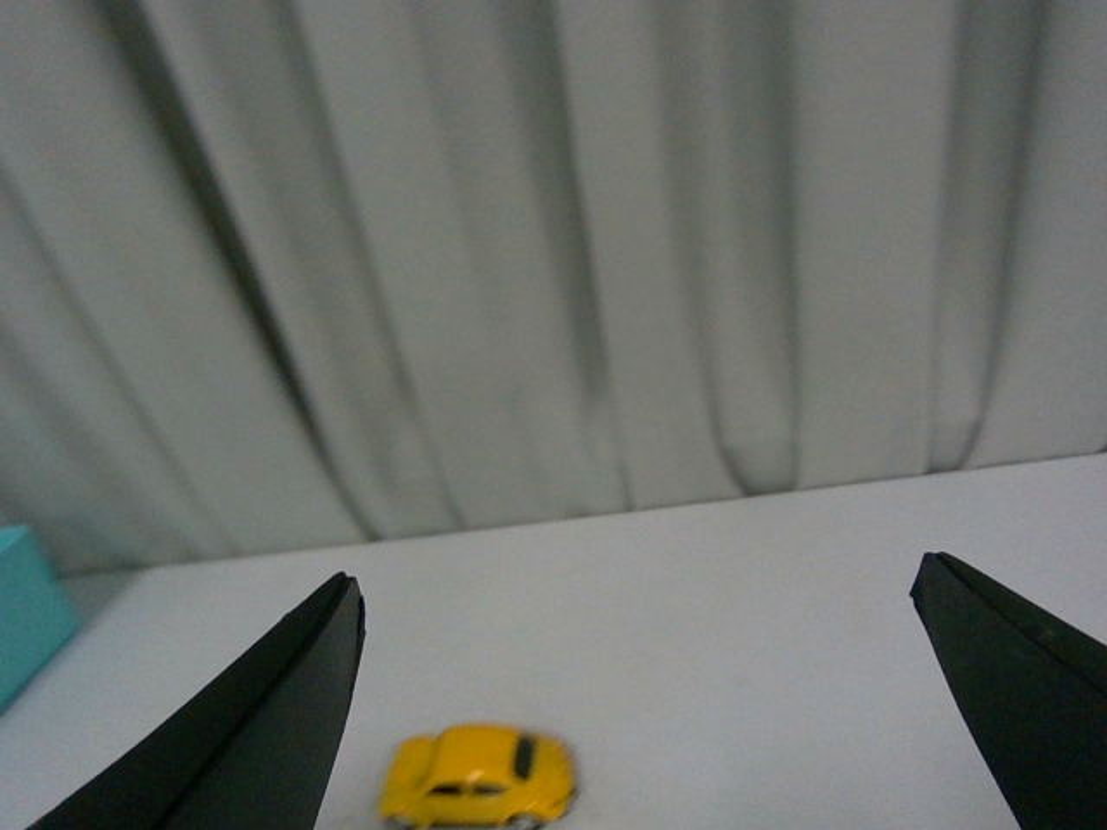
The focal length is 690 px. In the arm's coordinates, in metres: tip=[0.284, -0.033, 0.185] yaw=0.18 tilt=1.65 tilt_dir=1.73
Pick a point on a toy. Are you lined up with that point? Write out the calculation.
Toy: at (479, 775)
Where the gripper would land, going straight down: below the image
Offset right in the image ≈ -0.098 m
Offset up in the image ≈ 0.162 m
Image right, in the arm's axes = (cos(yaw), sin(yaw)) = (cos(0.18), sin(0.18)) = (0.984, 0.179)
Image up, in the arm's axes = (-sin(yaw), cos(yaw)) = (-0.179, 0.984)
Move = offset right × image right + offset up × image up = -0.098 × (0.984, 0.179) + 0.162 × (-0.179, 0.984) = (-0.125, 0.142) m
Target = tip + move = (0.284, -0.033) + (-0.125, 0.142) = (0.159, 0.109) m
Distance to move = √((-0.125)² + 0.142²) = 0.189 m
Lined up (within 0.02 m)? 0.189 ≥ 0.02, so no
